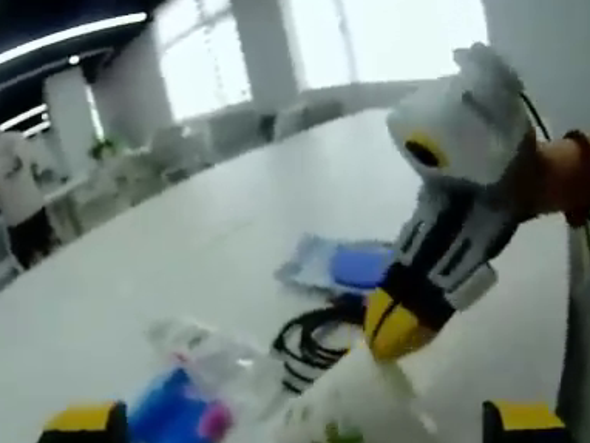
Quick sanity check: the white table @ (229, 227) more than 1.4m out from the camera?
No
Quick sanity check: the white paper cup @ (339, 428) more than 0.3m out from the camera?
No
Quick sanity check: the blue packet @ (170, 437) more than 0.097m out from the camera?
Yes
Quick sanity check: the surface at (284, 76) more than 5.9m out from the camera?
No
